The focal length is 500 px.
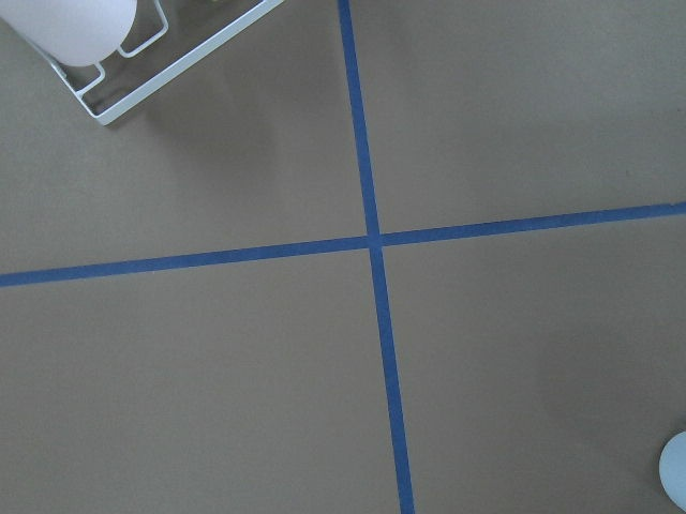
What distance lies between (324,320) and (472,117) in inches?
7.94

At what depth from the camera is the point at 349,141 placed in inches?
15.74

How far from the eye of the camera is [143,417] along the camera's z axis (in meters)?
0.366

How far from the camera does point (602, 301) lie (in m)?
0.377

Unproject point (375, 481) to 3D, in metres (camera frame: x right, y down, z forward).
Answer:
(0.023, 0.159, 0.357)

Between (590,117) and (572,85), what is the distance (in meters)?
0.030

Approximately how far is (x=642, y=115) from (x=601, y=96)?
0.116 ft

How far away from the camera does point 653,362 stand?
369 mm

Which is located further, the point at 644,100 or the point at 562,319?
the point at 644,100

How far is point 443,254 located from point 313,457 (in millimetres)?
179

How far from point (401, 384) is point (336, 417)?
5.3 cm

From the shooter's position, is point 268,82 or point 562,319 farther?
point 268,82

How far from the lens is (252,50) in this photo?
41.4 cm

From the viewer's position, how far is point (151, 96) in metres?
0.408

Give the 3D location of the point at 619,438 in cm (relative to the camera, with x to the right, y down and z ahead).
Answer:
(20.0, 13.0, 36.0)

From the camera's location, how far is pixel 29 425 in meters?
0.366

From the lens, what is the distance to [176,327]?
0.377m

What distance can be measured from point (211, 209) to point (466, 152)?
20.7cm

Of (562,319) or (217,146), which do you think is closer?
(562,319)

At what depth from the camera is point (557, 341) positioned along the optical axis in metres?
0.372

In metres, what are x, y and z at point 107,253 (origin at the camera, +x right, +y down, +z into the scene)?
(-0.183, -0.005, 0.387)
